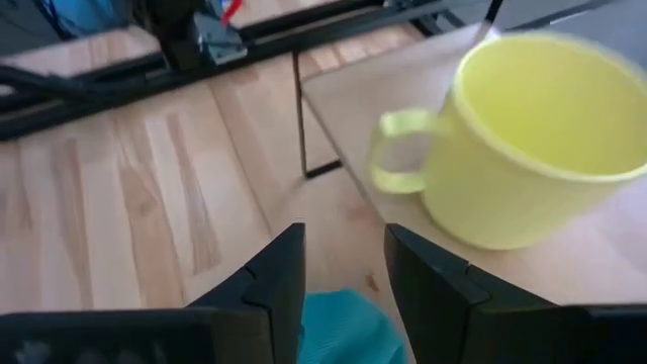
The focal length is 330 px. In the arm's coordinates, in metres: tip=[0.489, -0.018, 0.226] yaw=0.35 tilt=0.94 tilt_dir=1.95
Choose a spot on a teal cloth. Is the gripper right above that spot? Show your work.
Teal cloth: at (349, 334)
Where the gripper would land: (345, 326)
Offset right in the image ≈ 0.003 m
Offset up in the image ≈ -0.003 m
Image right, in the arm's axes = (cos(yaw), sin(yaw)) = (cos(0.35), sin(0.35)) = (0.939, 0.343)
Image up, in the arm's axes = (-sin(yaw), cos(yaw)) = (-0.343, 0.939)
Move = offset right × image right + offset up × image up = 0.003 × (0.939, 0.343) + (-0.003) × (-0.343, 0.939) = (0.004, -0.002) m
Target = tip + move = (0.489, -0.018) + (0.004, -0.002) = (0.493, -0.020) m
Distance to move = √(0.004² + (-0.002)²) = 0.004 m
Lined up (within 0.02 m)? 0.004 < 0.02, so yes
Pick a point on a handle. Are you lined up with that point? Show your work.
Handle: at (407, 121)
Where the gripper would land: (345, 326)
Offset right in the image ≈ 0.030 m
Offset up in the image ≈ 0.068 m
Image right, in the arm's axes = (cos(yaw), sin(yaw)) = (cos(0.35), sin(0.35)) = (0.939, 0.343)
Image up, in the arm's axes = (-sin(yaw), cos(yaw)) = (-0.343, 0.939)
Move = offset right × image right + offset up × image up = 0.030 × (0.939, 0.343) + 0.068 × (-0.343, 0.939) = (0.005, 0.074) m
Target = tip + move = (0.489, -0.018) + (0.005, 0.074) = (0.494, 0.056) m
Distance to move = √(0.005² + 0.074²) = 0.074 m
Lined up (within 0.02 m)? 0.074 ≥ 0.02, so no
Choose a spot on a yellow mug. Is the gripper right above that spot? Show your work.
Yellow mug: at (538, 126)
Where the gripper would land: (345, 326)
Offset right in the image ≈ 0.108 m
Offset up in the image ≈ 0.081 m
Image right, in the arm's axes = (cos(yaw), sin(yaw)) = (cos(0.35), sin(0.35)) = (0.939, 0.343)
Image up, in the arm's axes = (-sin(yaw), cos(yaw)) = (-0.343, 0.939)
Move = offset right × image right + offset up × image up = 0.108 × (0.939, 0.343) + 0.081 × (-0.343, 0.939) = (0.074, 0.113) m
Target = tip + move = (0.489, -0.018) + (0.074, 0.113) = (0.563, 0.095) m
Distance to move = √(0.074² + 0.113²) = 0.135 m
Lined up (within 0.02 m)? 0.135 ≥ 0.02, so no
